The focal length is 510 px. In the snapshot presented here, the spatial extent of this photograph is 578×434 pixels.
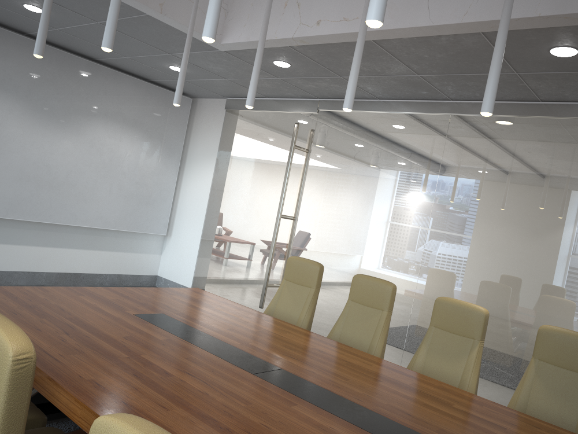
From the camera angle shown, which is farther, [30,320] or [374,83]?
[374,83]

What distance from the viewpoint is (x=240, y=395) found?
256 centimetres

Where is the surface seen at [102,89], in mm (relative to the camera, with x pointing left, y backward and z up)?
(2852, -7821, 1935)

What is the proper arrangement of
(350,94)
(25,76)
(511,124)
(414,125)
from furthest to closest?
1. (25,76)
2. (414,125)
3. (511,124)
4. (350,94)

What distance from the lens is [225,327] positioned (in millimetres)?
3845

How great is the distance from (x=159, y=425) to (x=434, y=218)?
4714 millimetres

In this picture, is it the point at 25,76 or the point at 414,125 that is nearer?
the point at 414,125

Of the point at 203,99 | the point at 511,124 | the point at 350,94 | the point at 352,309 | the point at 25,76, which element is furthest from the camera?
the point at 203,99

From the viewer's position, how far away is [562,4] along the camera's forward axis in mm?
3443

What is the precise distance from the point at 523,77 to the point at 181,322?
382 cm

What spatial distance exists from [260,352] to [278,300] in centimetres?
177

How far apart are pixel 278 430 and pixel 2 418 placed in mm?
1262

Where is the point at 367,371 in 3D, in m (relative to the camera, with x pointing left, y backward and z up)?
(-0.53, -3.42, -1.03)

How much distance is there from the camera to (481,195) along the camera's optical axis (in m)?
5.81

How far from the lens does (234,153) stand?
8443 millimetres

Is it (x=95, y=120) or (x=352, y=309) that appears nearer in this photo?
(x=352, y=309)

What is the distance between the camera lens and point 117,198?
8.32 meters

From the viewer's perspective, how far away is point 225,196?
8467 mm

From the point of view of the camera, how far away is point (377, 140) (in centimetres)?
675

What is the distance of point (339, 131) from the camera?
23.5 ft

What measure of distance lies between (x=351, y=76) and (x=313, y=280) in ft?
6.88

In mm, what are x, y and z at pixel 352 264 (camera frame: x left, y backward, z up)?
(-837, -6778, -631)

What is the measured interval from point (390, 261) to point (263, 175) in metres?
2.57
